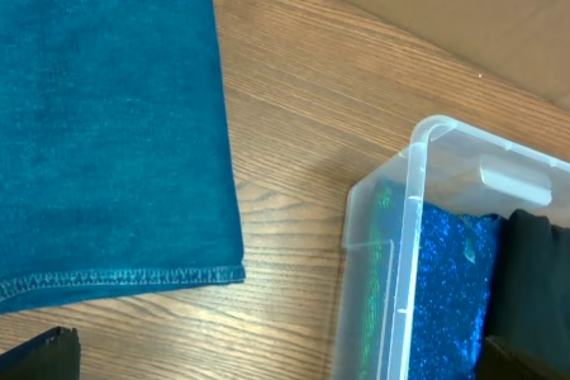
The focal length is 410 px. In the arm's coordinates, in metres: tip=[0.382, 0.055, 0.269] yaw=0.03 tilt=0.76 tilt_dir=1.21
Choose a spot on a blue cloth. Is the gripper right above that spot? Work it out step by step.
Blue cloth: at (63, 112)
Where the gripper would land: (163, 315)
Offset right in the picture ≈ -0.087 m
Offset up in the picture ≈ 0.146 m
Picture right, in the arm's axes = (cos(yaw), sin(yaw)) = (cos(0.03), sin(0.03)) = (1.000, 0.030)
Picture up, in the arm's axes = (-sin(yaw), cos(yaw)) = (-0.030, 1.000)
Move = offset right × picture right + offset up × picture up = -0.087 × (1.000, 0.030) + 0.146 × (-0.030, 1.000) = (-0.091, 0.143) m
Target = tip + move = (0.382, 0.055) + (-0.091, 0.143) = (0.291, 0.198) m
Length of the move = √((-0.091)² + 0.143²) = 0.169 m
Lined up (within 0.02 m)? 0.169 ≥ 0.02, so no
